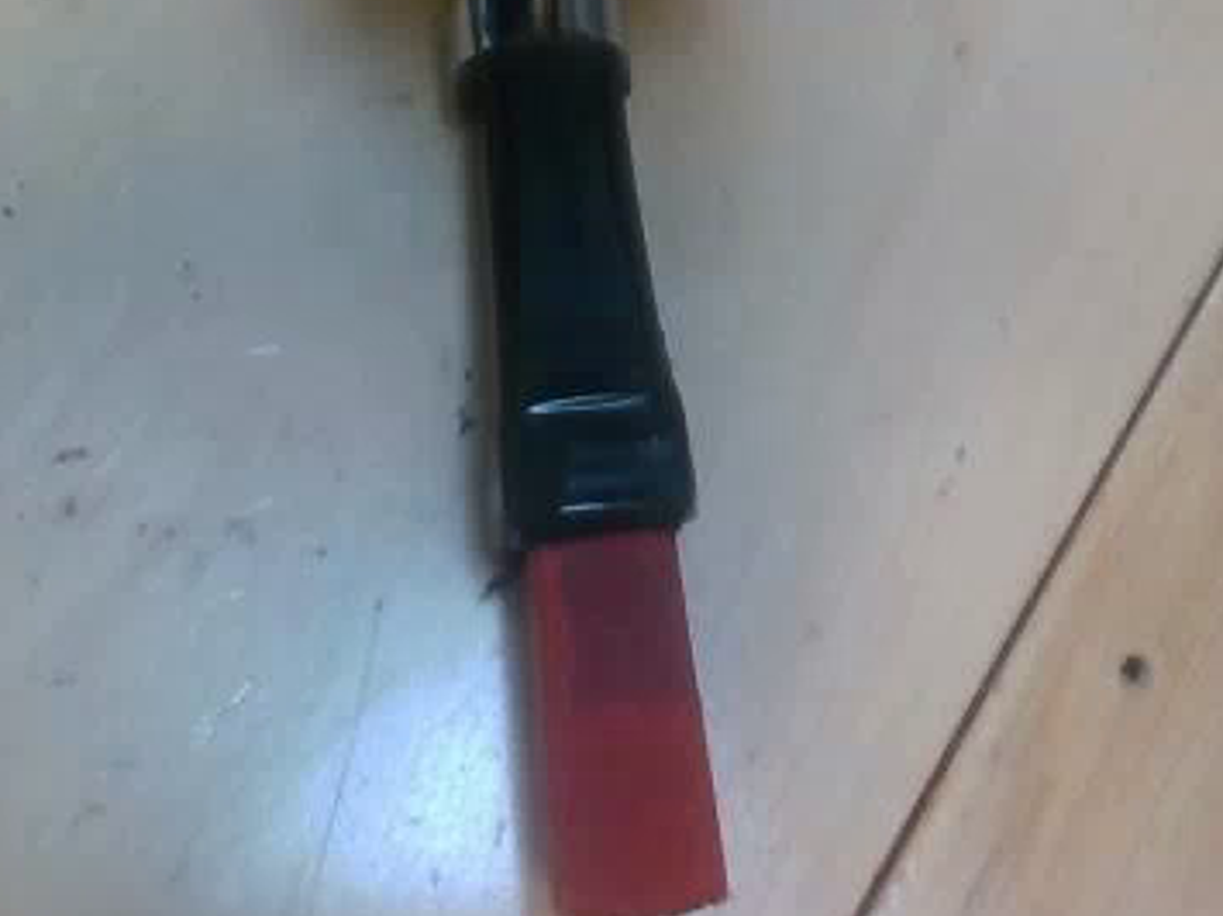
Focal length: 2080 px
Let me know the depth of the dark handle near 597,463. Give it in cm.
The depth of the dark handle near 597,463 is 27.2 cm.
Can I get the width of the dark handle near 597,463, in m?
The real width of the dark handle near 597,463 is roughly 0.022 m.
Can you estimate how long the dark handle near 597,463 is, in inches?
The object referred to as the dark handle near 597,463 is roughly 2.8 in long.
